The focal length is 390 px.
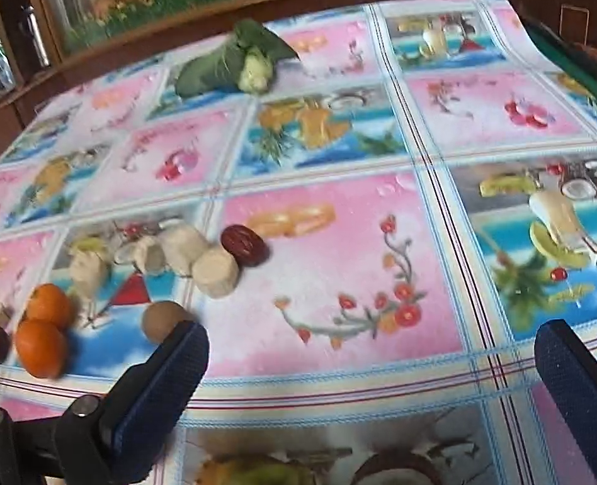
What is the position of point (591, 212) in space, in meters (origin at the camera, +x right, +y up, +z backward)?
(0.167, 0.015, -0.177)

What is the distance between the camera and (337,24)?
429mm

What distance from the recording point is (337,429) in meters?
0.139

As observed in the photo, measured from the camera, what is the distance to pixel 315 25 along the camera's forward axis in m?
0.437

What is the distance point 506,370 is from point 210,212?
0.648 ft

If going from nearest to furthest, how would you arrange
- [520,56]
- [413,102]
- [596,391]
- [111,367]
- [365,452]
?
[596,391]
[365,452]
[111,367]
[413,102]
[520,56]

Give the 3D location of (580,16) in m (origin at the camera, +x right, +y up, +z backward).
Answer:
(0.898, 0.751, -0.859)

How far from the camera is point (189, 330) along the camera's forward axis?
0.351 ft

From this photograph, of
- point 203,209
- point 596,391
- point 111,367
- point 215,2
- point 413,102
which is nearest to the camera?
point 596,391

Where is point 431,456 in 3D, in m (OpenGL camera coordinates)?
(0.045, -0.081, -0.122)

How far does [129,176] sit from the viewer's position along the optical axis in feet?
1.045

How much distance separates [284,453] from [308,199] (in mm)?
151

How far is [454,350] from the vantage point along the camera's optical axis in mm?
150

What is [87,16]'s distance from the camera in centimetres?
113.6

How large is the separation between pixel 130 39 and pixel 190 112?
103.1 centimetres

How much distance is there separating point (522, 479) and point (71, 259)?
0.982ft

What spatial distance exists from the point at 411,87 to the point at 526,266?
22.3cm

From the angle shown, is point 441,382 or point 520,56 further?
point 520,56

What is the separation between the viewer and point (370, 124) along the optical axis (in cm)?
29.0

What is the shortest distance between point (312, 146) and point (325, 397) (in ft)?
0.619

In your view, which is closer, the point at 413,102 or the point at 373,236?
the point at 373,236

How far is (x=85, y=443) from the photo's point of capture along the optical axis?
6.0cm

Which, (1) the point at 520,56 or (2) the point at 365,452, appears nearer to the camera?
(2) the point at 365,452
